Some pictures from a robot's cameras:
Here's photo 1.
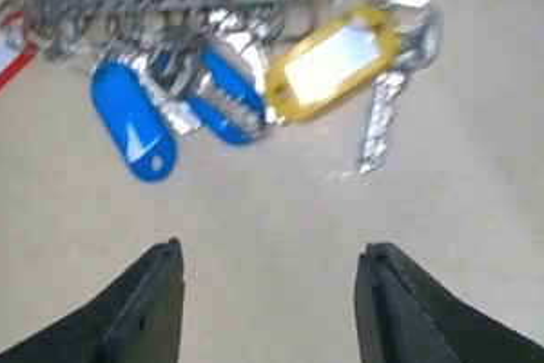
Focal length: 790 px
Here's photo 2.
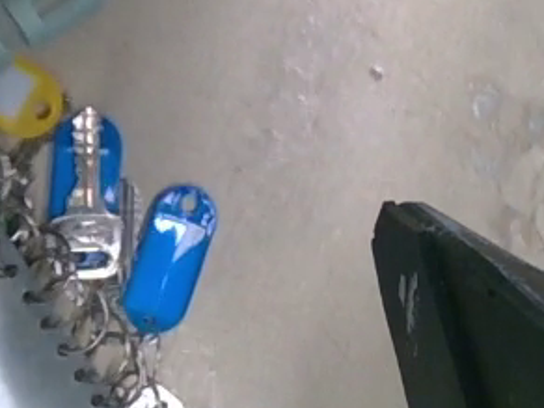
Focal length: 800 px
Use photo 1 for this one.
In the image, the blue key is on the left.
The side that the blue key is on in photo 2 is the left.
